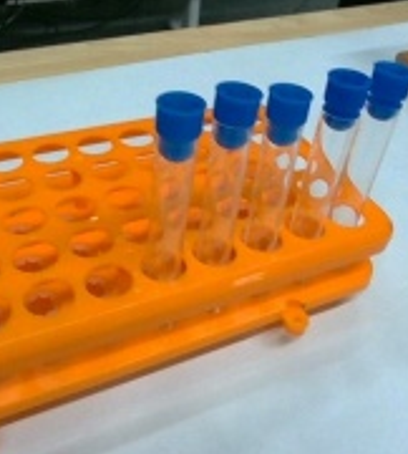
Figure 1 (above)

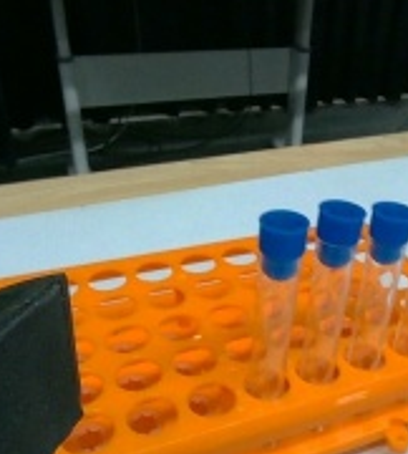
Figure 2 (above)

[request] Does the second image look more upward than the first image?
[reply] Yes
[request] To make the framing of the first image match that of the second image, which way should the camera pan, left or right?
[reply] Left
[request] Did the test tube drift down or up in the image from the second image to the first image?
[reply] Up
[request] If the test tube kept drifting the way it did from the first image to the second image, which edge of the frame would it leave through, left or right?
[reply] Right
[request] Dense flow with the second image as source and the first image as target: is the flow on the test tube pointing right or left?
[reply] Left
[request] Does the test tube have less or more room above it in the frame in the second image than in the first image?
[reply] More
